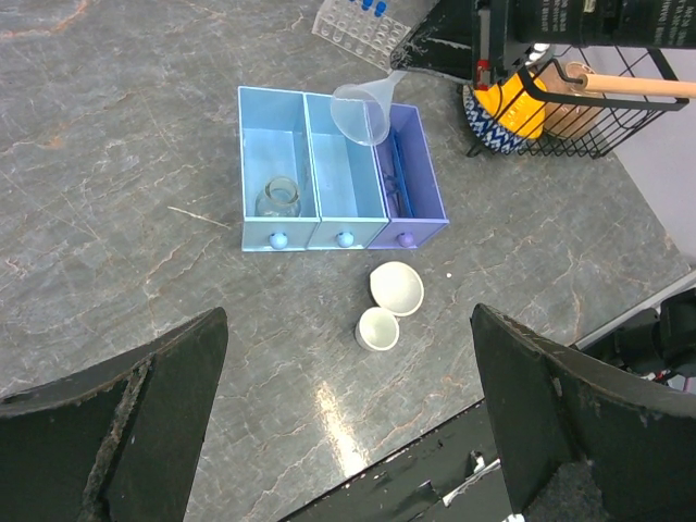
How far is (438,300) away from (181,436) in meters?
0.445

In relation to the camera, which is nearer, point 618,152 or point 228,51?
point 228,51

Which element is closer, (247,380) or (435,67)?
(435,67)

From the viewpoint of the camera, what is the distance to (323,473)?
41.2 cm

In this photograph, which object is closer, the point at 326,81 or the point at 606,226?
the point at 326,81

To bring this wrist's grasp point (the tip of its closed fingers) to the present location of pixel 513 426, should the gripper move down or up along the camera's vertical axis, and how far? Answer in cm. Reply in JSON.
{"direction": "down", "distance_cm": 2.4}

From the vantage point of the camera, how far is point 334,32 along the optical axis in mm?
618

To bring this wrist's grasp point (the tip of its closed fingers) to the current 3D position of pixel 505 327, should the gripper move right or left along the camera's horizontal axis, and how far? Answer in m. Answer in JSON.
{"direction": "right", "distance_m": 0.044}

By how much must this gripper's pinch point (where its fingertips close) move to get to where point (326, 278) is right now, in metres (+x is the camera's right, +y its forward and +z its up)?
(-0.029, 0.340, 0.000)

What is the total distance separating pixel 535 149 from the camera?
69.0 centimetres

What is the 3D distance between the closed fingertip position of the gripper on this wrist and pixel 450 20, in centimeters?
23.7

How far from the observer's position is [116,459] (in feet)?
0.264

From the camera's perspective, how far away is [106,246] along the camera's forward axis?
0.423 m

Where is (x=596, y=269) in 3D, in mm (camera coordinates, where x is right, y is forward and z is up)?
(370, 643, -10)

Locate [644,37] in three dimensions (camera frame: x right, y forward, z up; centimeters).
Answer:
(15.1, 21.9, 11.7)

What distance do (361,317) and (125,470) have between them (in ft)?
1.198

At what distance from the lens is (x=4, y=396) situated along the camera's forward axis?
1.159 feet

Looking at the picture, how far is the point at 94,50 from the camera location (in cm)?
49.8

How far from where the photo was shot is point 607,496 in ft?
0.234

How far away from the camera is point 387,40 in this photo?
0.643 metres

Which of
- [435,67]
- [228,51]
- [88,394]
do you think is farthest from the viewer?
[228,51]

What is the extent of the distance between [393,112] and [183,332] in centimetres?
48.2

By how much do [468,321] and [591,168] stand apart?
16.10 inches

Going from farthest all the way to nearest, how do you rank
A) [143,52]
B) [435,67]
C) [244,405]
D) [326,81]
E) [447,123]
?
[447,123] > [326,81] > [143,52] > [244,405] > [435,67]

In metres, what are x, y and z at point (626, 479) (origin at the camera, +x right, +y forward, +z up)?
(0.042, 0.065, -0.034)

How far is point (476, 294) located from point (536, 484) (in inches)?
18.45

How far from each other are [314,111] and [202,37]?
0.196m
